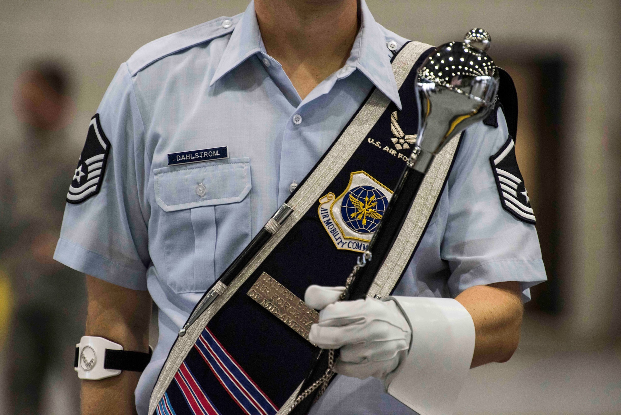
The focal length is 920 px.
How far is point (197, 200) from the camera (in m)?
1.350
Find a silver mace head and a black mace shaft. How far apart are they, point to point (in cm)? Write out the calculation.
Silver mace head: pixel (454, 92), depth ≈ 105.8 cm
Black mace shaft: pixel (388, 230), depth ≈ 111.6 cm
Gap across the image ≈ 17.5 cm
Depth gap = 111.6 - 105.8 = 5.8 cm
Total distance = √(gap across the image² + depth gap²) = √(17.5² + 5.8²) = 18.4 cm
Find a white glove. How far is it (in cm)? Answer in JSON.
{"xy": [360, 332], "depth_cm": 108.8}
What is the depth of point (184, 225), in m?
1.362
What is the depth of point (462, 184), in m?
1.360
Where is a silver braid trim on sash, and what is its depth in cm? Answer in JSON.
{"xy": [414, 222], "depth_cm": 132.4}
